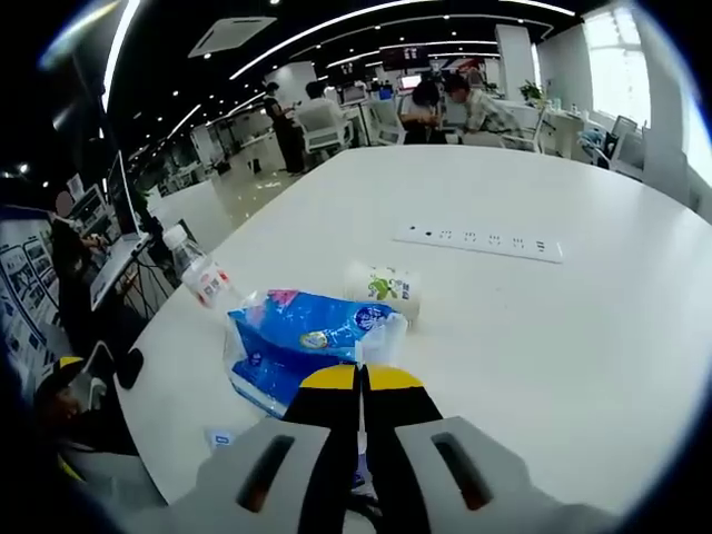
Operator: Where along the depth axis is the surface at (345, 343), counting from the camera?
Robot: 131 mm
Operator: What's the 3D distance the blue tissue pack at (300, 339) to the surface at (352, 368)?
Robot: 54 mm
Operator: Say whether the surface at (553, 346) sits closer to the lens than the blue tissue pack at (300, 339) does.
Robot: no
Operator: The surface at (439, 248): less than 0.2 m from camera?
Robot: no
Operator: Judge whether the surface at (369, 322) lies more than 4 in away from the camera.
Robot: yes
